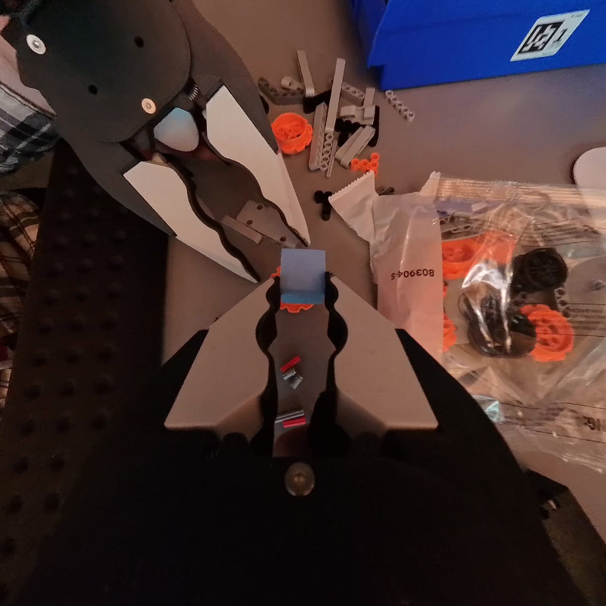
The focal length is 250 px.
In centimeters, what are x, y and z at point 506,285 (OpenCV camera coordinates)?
(13.8, -1.2, 17.2)

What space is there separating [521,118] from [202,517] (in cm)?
35.5

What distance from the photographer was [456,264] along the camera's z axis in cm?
17.3

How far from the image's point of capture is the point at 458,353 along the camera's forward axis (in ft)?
0.537

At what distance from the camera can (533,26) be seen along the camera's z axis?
0.673ft

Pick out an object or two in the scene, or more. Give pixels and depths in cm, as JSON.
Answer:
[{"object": "blue block", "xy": [303, 278], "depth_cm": 13.8}]

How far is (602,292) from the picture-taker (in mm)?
171

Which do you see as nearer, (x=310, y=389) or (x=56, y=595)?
(x=56, y=595)

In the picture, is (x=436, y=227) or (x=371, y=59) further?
(x=371, y=59)

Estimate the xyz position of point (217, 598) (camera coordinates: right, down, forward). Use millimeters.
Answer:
(-12, 43, 37)

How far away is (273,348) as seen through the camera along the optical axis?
0.191 meters

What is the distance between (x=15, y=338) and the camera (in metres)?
0.266

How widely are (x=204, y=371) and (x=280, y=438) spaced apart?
123 mm

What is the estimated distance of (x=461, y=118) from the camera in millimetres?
236

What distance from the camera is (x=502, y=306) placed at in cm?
16.6

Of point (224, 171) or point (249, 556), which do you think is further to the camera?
point (224, 171)

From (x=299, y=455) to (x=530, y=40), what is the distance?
1.254 feet

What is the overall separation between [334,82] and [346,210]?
5.02 inches
